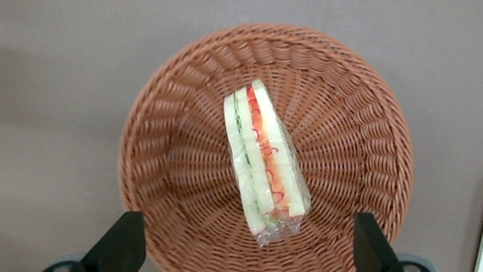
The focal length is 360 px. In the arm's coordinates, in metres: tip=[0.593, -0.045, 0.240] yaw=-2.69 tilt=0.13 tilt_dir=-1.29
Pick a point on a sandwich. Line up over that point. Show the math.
Sandwich: at (264, 164)
Going straight down, the gripper lands at: (260, 156)
Offset right in the image ~ 0.004 m
Offset up in the image ~ -0.006 m
Image right, in the arm's axes = (cos(yaw), sin(yaw)) = (cos(-2.69), sin(-2.69)) = (-0.900, -0.436)
Image up, in the arm's axes = (-sin(yaw), cos(yaw)) = (0.436, -0.900)
Move = offset right * image right + offset up * image up = 0.004 * (-0.900, -0.436) + (-0.006) * (0.436, -0.900) = (-0.006, 0.004) m
Goal = tip + move = (0.593, -0.045) + (-0.006, 0.004) = (0.587, -0.041) m
Distance to move = sqrt((-0.006)**2 + 0.004**2) = 0.007 m
Lined up to begin with (within 0.02 m)? 0.007 < 0.02, so yes
